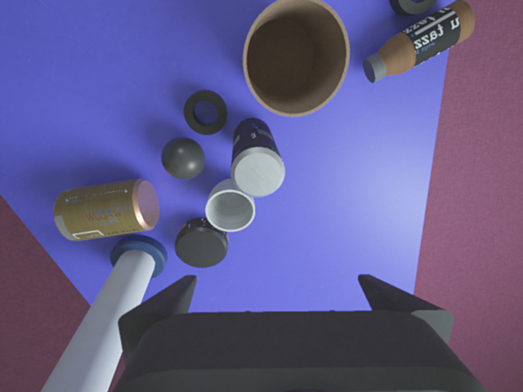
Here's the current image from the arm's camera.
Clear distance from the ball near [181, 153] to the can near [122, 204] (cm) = 3.8
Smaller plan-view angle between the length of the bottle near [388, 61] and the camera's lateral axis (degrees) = 28
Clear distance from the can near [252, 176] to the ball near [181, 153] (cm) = 4.1
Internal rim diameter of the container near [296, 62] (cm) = 8.6
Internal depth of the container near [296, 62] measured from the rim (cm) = 10.7
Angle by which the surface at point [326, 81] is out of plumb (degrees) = 1
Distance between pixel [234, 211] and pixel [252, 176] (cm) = 16.3
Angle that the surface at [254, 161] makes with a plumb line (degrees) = 90
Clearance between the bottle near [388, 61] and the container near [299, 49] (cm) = 5.6
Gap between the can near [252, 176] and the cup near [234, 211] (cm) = 3.3
